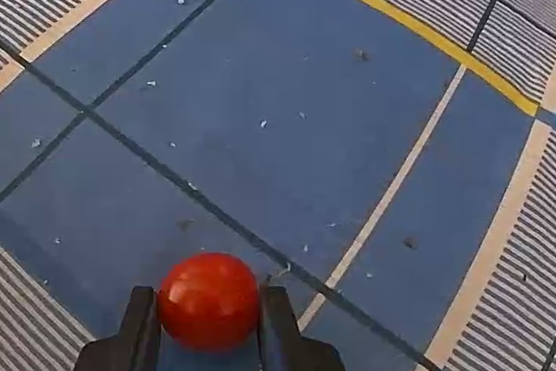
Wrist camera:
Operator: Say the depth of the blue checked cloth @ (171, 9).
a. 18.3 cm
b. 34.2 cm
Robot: a
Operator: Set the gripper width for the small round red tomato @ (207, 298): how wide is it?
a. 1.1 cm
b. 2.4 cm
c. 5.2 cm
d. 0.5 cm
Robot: b
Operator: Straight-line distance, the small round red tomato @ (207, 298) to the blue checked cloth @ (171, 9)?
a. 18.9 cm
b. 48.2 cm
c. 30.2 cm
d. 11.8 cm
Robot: d
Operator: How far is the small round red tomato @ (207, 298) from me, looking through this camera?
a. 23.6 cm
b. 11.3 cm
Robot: b
